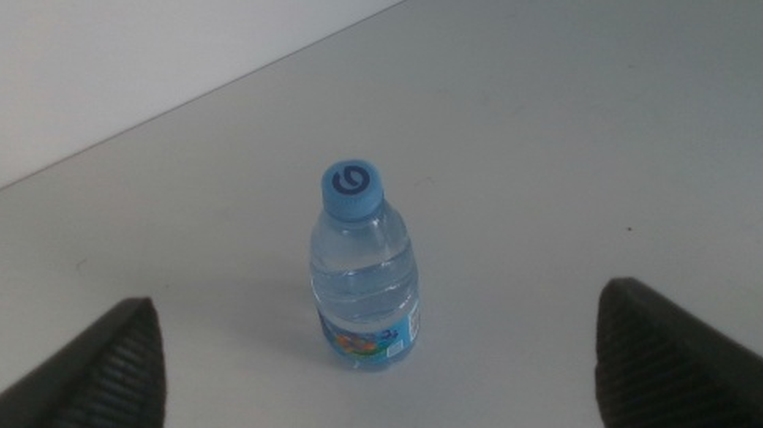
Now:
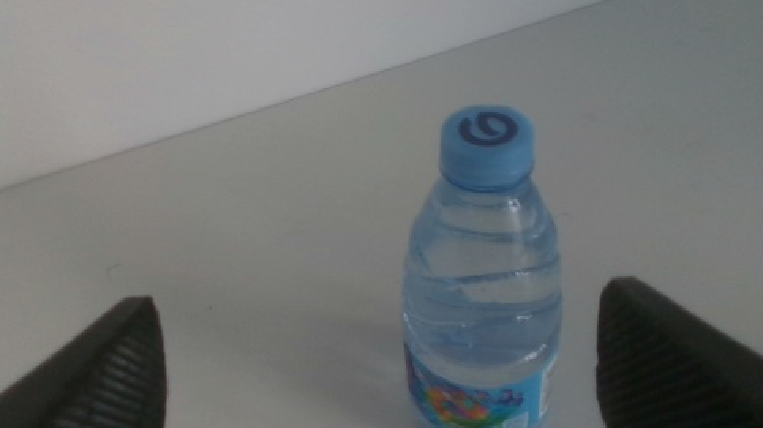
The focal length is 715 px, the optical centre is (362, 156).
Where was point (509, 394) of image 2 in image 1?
[388, 332]
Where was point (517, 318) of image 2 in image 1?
[387, 289]
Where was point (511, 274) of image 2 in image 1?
[379, 265]
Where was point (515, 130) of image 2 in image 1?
[368, 178]
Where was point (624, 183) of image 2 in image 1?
[473, 147]
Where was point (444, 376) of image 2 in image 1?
[344, 328]
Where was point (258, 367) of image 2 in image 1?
[212, 329]
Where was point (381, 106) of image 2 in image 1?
[280, 92]
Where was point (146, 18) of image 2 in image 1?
[70, 50]
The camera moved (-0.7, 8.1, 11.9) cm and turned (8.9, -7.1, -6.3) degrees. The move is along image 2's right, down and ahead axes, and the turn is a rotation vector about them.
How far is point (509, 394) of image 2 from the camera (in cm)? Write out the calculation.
Same point in image 1: (388, 332)
Lens distortion: small
With the camera's turn undone = (388, 332) rotated by (-8.9, 7.1, 6.3) degrees = (454, 465)
Shift in y = 465 − 394 = 71 px
Pixels from centre = 465 − 156 = 309 px
Depth = (focal length × move down − pixels from centre × move ahead) ÷ shift = (715 × 8.1 − 309 × 11.9) ÷ 71 = (5791.5 − 3677.1) ÷ 71 = 2114.4 ÷ 71 = 29.8 cm
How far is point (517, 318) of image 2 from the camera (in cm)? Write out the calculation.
Same point in image 1: (387, 289)
Lens distortion: small
With the camera's turn undone = (387, 289) rotated by (-8.9, 7.1, 6.3) degrees = (458, 418)
Shift in y = 418 − 318 = 100 px
Pixels from centre = 418 − 156 = 262 px
Depth = (focal length × move down − pixels from centre × move ahead) ÷ shift = (715 × 8.1 − 262 × 11.9) ÷ 100 = (5791.5 − 3117.8) ÷ 100 = 2673.7 ÷ 100 = 26.7 cm
